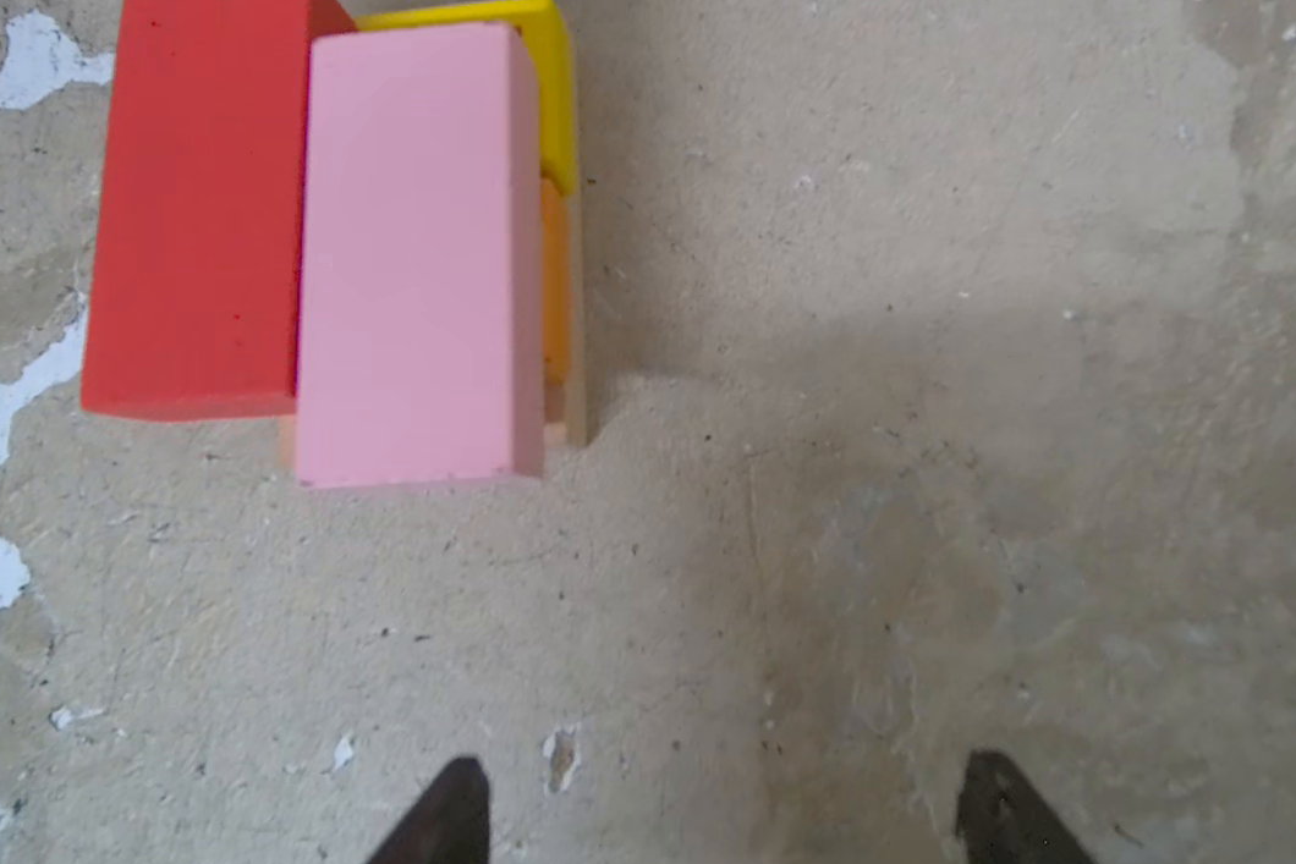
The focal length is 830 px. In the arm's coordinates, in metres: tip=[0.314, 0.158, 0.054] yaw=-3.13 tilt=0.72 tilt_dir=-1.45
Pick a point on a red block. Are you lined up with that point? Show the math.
Red block: pixel (206, 130)
Where the gripper would land if lowered vertically: (737, 728)
Error right in the picture ≈ -0.070 m
Error up in the picture ≈ 0.081 m
Picture right, in the arm's axes = (cos(yaw), sin(yaw)) = (cos(-3.13), sin(-3.13)) = (-1.000, -0.012)
Picture up, in the arm's axes = (-sin(yaw), cos(yaw)) = (0.012, -1.000)
Move = error right × picture right + error up × picture up = -0.070 × (-1.000, -0.012) + 0.081 × (0.012, -1.000) = (0.071, -0.080) m
Target = tip + move = (0.314, 0.158) + (0.071, -0.080) = (0.385, 0.078) m
Length of the move = √(0.071² + (-0.080)²) = 0.107 m
Lined up (within 0.02 m)? 0.107 ≥ 0.02, so no
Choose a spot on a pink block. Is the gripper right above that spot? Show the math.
Pink block: pixel (418, 236)
Where the gripper would land if lowered vertically: (737, 728)
Error right in the picture ≈ -0.039 m
Error up in the picture ≈ 0.064 m
Picture right, in the arm's axes = (cos(yaw), sin(yaw)) = (cos(-3.13), sin(-3.13)) = (-1.000, -0.012)
Picture up, in the arm's axes = (-sin(yaw), cos(yaw)) = (0.012, -1.000)
Move = error right × picture right + error up × picture up = -0.039 × (-1.000, -0.012) + 0.064 × (0.012, -1.000) = (0.040, -0.064) m
Target = tip + move = (0.314, 0.158) + (0.040, -0.064) = (0.354, 0.094) m
Length of the move = √(0.040² + (-0.064)²) = 0.075 m
Lined up (within 0.02 m)? 0.075 ≥ 0.02, so no
